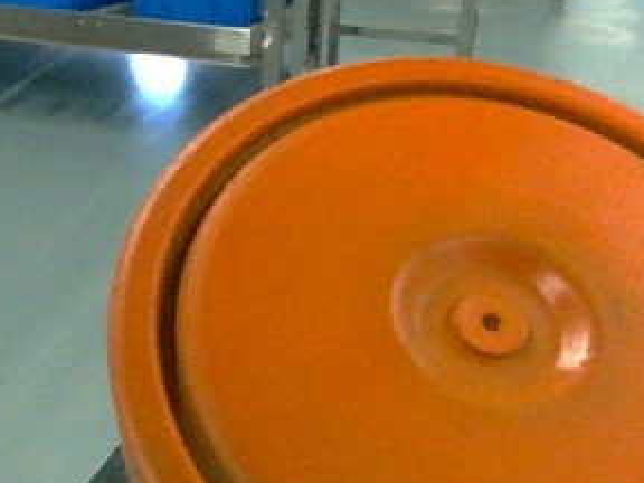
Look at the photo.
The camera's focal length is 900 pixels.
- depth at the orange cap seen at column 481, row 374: 6.4 centimeters
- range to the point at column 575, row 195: 6.7 centimeters
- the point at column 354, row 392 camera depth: 6.3 centimeters
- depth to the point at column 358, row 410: 6.3 centimeters
